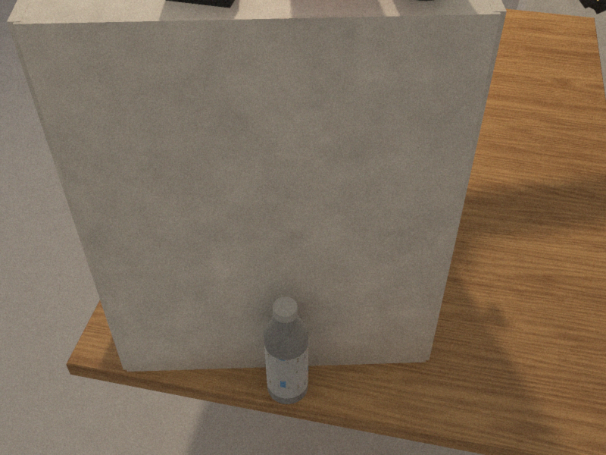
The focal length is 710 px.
Q: Work out how far pixel x=388, y=332 is from the bottle at pixel x=286, y=353. Give it in m. Roughly is fine.
A: Roughly 0.16 meters
Q: Work out how far pixel x=301, y=350 is from pixel x=270, y=78. Give it in m. Roughly is fine.
A: Roughly 0.37 meters
Q: Work out how far pixel x=342, y=327 is from pixel x=336, y=185. Give it in m. Roughly is fine.
A: Roughly 0.26 meters
Q: Work out how far pixel x=295, y=39 is from pixel x=451, y=280. Give it in m. Roughly is fine.
A: Roughly 0.60 meters
Q: For pixel x=295, y=39 and pixel x=301, y=350, whose distance to the camera is larger?
A: Pixel x=301, y=350
